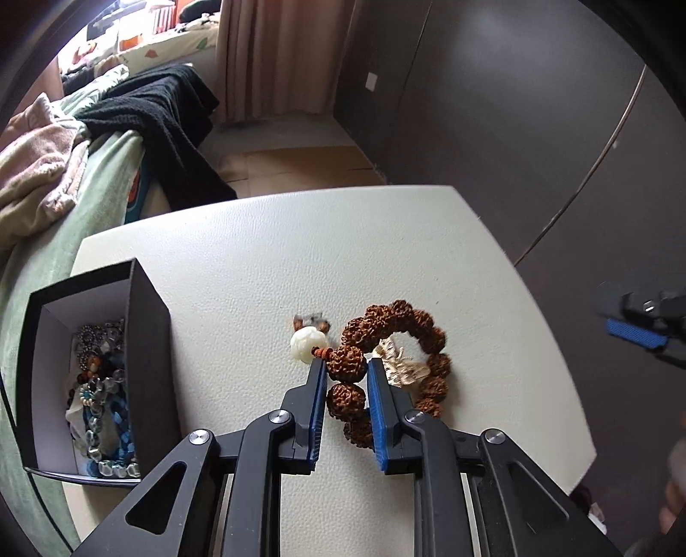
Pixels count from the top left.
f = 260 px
| camera distance difference point (x=557, y=323) vs point (x=393, y=495) | 0.343 meters |
| point (x=351, y=350) camera range | 0.125 meters |
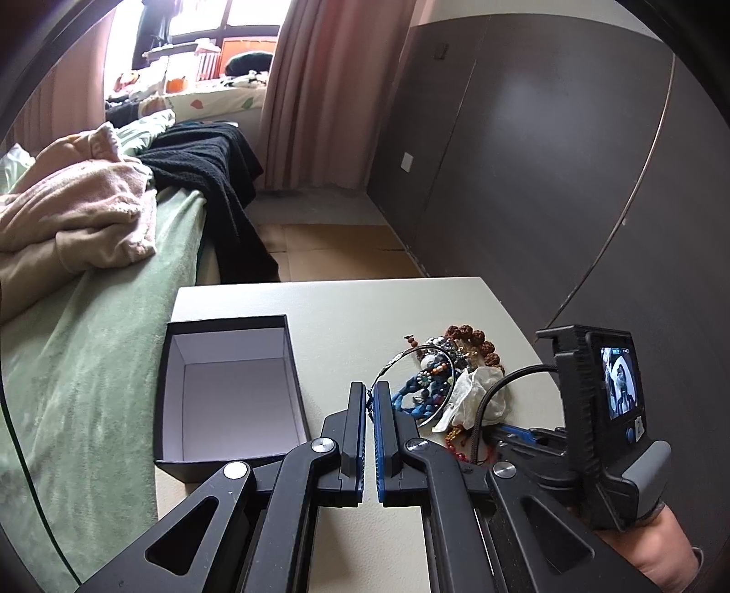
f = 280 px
| camera distance difference point (x=480, y=203) vs point (x=477, y=321) | 0.473 meters |
| point (x=445, y=123) camera range | 0.905 meters |
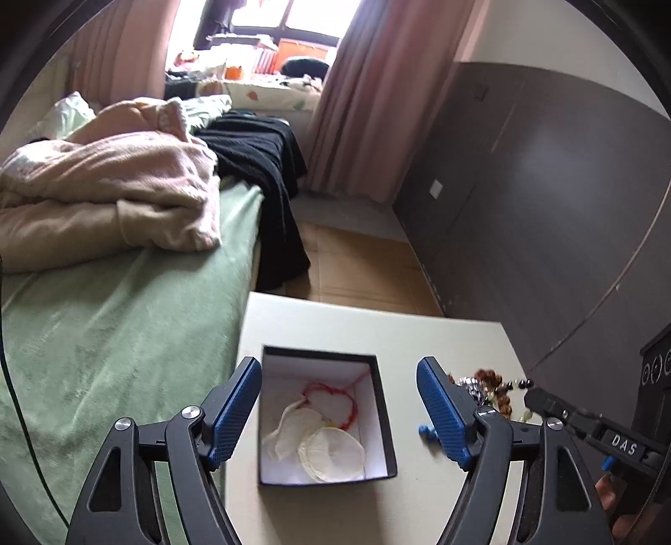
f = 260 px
| camera distance difference point (x=336, y=208) vs point (x=153, y=348) | 1.288 meters |
| point (x=391, y=225) camera range | 1.551 meters |
